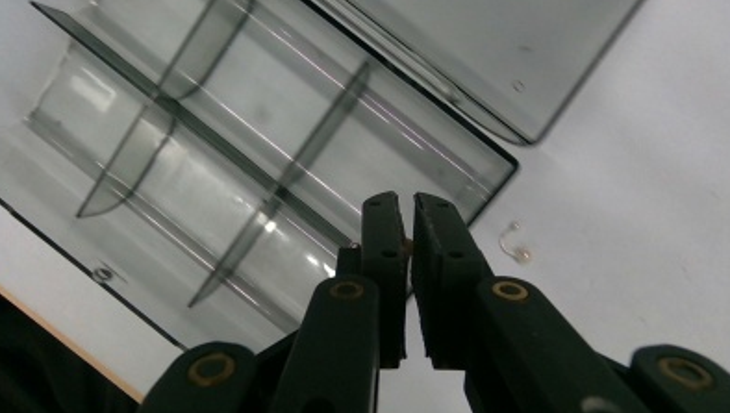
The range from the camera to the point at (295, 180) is 17.5 centimetres.
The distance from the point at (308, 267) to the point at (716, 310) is 17.1 centimetres.
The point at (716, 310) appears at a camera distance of 16.2 centimetres.
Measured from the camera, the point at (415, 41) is 16.3 centimetres away.
